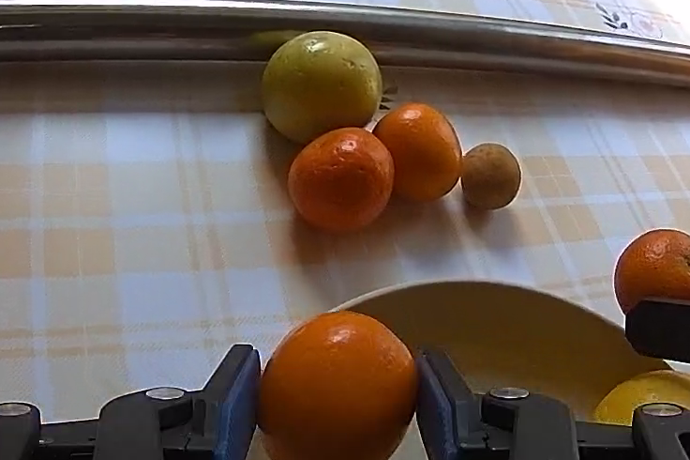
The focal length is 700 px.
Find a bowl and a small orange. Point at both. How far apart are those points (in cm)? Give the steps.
Bowl: at (532, 339), depth ~ 23.3 cm
Small orange: at (338, 174), depth ~ 24.1 cm
Offset across the image ~ 8.8 cm
Depth offset = 24.1 - 23.3 = 0.8 cm
Straight-line distance = sqrt(offset across the image**2 + depth offset**2) = sqrt(8.8**2 + 0.8**2) = 8.8 cm
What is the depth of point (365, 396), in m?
0.128
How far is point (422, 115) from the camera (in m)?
0.266
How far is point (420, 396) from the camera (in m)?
0.130
